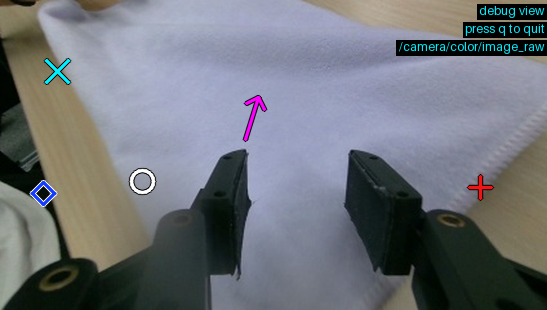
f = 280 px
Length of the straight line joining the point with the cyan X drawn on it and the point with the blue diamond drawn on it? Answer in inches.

5.2 inches

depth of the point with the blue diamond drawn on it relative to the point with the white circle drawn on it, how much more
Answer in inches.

5.0 inches

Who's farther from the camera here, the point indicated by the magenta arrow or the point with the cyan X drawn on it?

The point with the cyan X drawn on it

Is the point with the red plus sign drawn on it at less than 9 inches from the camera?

Yep

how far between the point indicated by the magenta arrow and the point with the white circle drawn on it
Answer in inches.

3.7 inches

